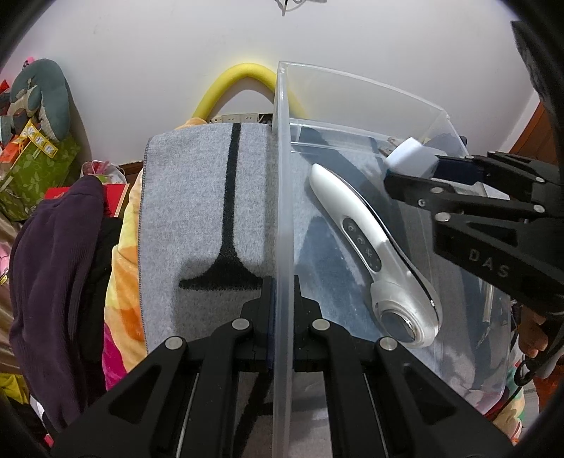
distance from camera to the surface at (287, 344) in millimetres? Digits only.
Answer:
70
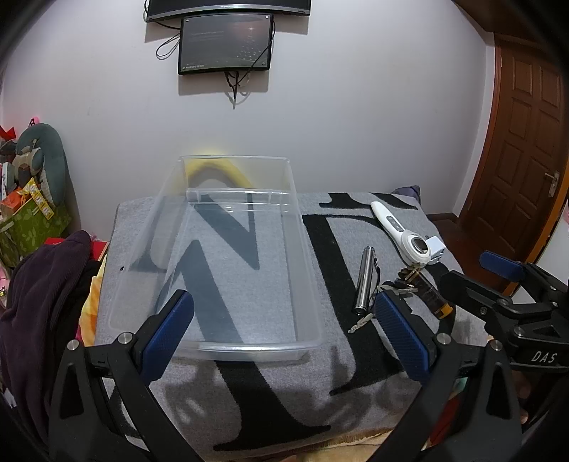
distance from camera to the surface at (232, 180) in millimetres? Digits only.
Answer:
321
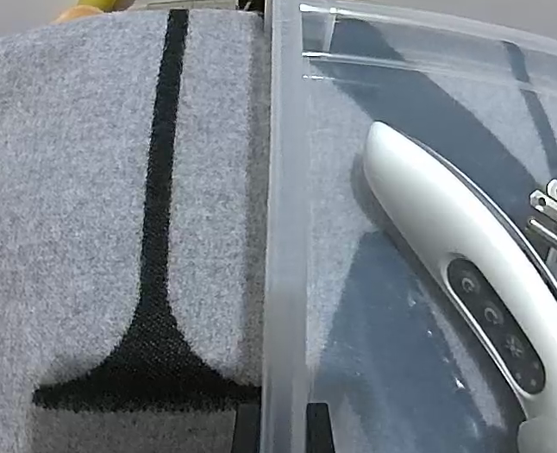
distance from camera to the surface at (113, 296) in millimetres? Digits only.
Answer:
145
